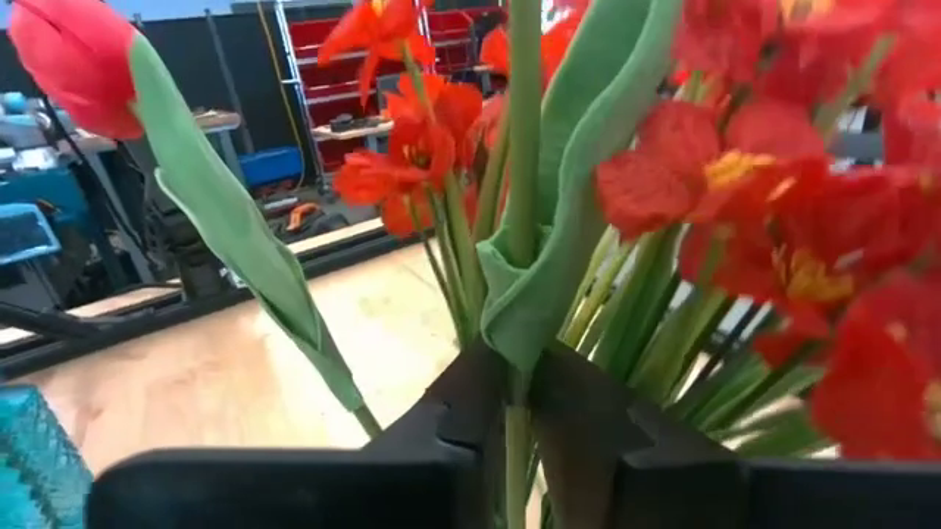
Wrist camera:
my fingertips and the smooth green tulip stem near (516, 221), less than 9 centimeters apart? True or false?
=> True
